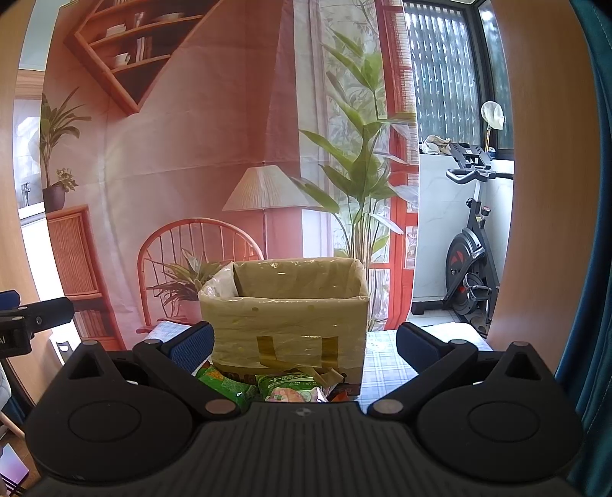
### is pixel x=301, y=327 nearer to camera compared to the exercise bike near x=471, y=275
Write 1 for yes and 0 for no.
1

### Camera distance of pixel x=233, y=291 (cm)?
62.2 centimetres.

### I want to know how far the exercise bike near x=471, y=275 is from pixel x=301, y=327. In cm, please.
95.3 centimetres.

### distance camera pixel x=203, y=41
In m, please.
0.605 metres.

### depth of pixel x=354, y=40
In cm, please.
68.1 centimetres.

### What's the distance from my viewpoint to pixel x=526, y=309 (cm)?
48.7 centimetres.

